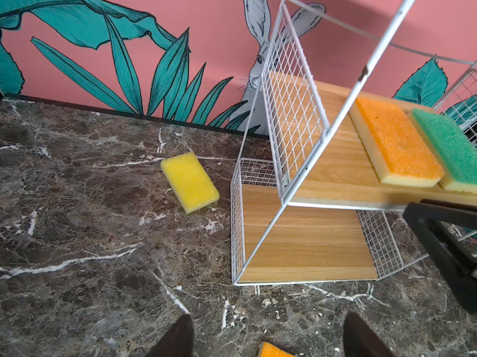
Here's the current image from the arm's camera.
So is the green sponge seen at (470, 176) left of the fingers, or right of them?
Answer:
right
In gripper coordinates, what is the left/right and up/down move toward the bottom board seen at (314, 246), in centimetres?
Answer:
right 9.6, then down 20.4
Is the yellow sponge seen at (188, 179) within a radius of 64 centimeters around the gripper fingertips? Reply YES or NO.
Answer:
YES
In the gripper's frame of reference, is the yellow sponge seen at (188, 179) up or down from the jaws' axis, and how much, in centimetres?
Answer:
down 8.5
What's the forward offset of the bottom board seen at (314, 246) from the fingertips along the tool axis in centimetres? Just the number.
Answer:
30.4
